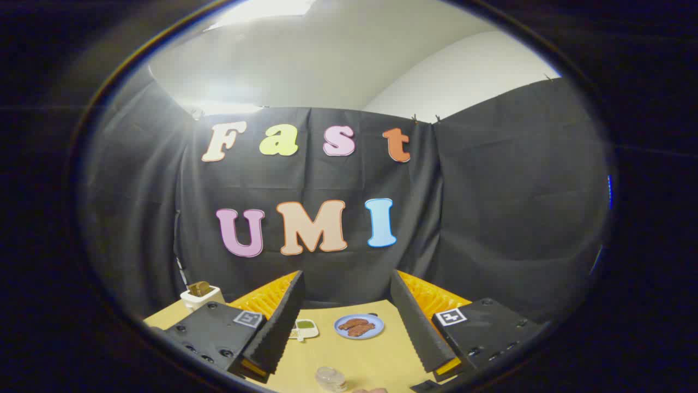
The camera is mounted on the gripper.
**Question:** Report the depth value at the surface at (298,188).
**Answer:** About 92.4 cm

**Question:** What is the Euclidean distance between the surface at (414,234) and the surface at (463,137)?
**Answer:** About 73.7 cm

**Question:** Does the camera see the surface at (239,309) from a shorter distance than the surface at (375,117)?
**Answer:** Yes

